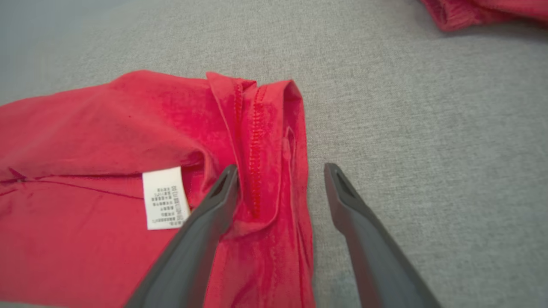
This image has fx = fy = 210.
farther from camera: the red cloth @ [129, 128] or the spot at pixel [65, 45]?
the spot at pixel [65, 45]

